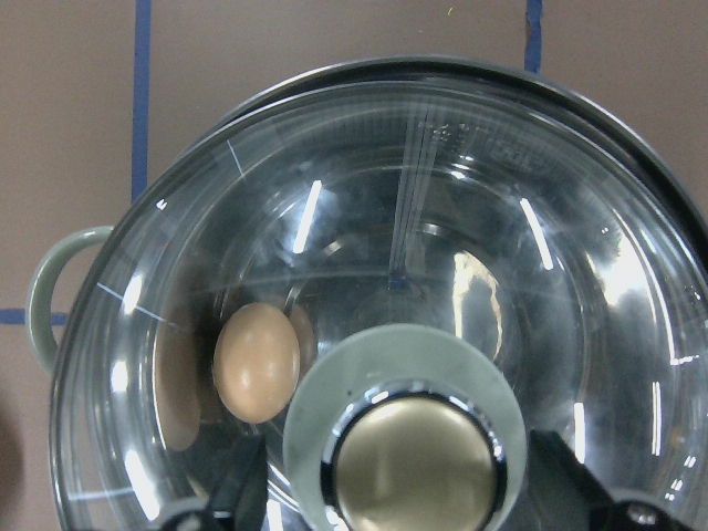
**Suppose the lid is pushed on its right side, camera view. Does it slide toward the egg near (257,353)?**
yes

**Should I advise someone starting from the lid to search to the right in the image for the egg near (257,353)?**
no

